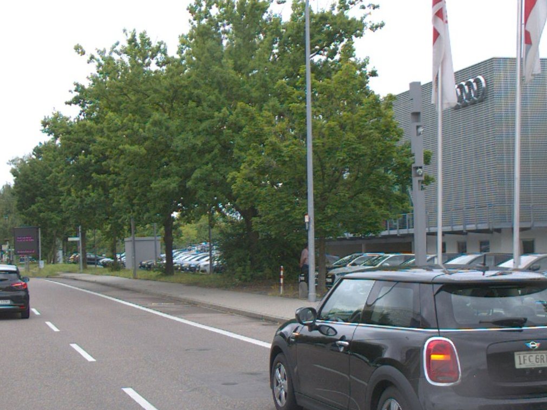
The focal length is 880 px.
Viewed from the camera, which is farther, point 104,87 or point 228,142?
point 104,87

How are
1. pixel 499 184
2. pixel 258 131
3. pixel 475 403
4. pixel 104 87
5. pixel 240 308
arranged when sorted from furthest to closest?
pixel 499 184
pixel 104 87
pixel 258 131
pixel 240 308
pixel 475 403

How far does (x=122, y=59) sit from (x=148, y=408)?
27028 mm

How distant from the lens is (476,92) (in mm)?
53184

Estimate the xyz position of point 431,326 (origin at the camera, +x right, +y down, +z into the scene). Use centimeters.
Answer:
(116, 85, 650)

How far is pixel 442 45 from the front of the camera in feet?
69.5

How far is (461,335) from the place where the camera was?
5651 millimetres

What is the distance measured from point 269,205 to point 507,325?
21.5 metres

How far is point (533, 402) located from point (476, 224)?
46.1 metres

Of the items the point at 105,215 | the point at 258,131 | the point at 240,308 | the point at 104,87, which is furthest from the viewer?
the point at 105,215

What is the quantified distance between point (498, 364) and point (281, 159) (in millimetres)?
21243

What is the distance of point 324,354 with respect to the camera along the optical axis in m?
7.70

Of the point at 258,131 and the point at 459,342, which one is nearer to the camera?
the point at 459,342

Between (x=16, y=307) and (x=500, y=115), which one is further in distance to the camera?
(x=500, y=115)

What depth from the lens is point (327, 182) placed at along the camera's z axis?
28.4 m

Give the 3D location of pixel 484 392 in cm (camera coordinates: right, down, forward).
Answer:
(131, 112, 553)

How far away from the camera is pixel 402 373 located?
6.23 meters

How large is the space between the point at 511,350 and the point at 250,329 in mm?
13859

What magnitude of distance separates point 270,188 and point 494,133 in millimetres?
23212

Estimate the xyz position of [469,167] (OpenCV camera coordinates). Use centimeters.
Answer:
(1183, -214, 5426)

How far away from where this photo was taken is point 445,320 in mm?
6217

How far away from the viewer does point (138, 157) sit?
3631cm

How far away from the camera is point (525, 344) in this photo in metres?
5.70
